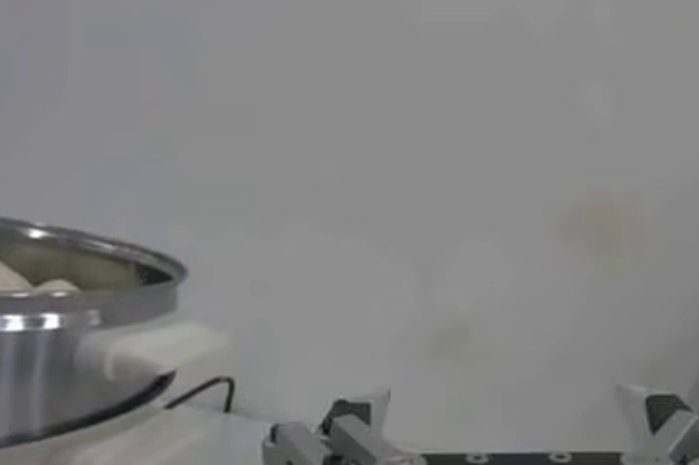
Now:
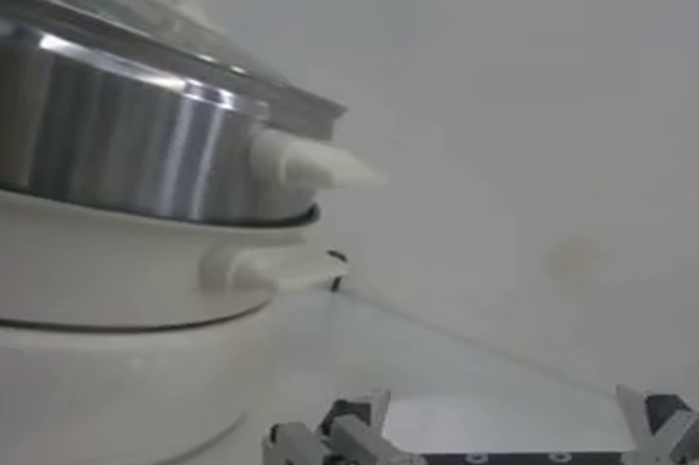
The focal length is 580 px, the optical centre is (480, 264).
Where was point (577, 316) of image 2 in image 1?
[469, 393]
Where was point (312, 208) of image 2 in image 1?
[164, 374]
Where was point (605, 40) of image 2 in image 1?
[450, 139]
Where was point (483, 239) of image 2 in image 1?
[368, 336]
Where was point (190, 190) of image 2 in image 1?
[27, 408]
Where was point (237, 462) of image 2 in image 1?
out of view
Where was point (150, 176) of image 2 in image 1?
out of view
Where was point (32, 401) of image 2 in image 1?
out of view
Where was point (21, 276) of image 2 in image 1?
out of view
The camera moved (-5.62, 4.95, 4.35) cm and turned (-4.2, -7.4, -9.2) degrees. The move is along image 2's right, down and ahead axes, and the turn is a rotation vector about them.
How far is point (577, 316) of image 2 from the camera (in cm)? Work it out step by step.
In image 1: (469, 393)
Lens distortion: small
Without the rotation = (469, 393) rotated by (4.2, 7.4, 9.2) degrees = (527, 352)
Parallax in x = 527 - 577 = -50 px
Pixels from centre = 527 - 480 = 47 px
Depth = (focal length * move right - pixels from centre * move ahead) / parallax = (580 * (-5.62) - 47 * 4.35) / (-50) = (-3259.6 - 204.45) / (-50) = -3464.05 / (-50) = 69.3 cm
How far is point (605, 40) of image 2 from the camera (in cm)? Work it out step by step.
In image 1: (450, 139)
Lens distortion: small
Without the rotation = (450, 139) rotated by (4.2, 7.4, 9.2) degrees = (549, 96)
Parallax in x = 549 - 605 = -56 px
Pixels from centre = 549 - 480 = 69 px
Depth = (focal length * move right - pixels from centre * move ahead) / parallax = (580 * (-5.62) - 69 * 4.35) / (-56) = (-3259.6 - 300.15) / (-56) = -3559.75 / (-56) = 63.6 cm
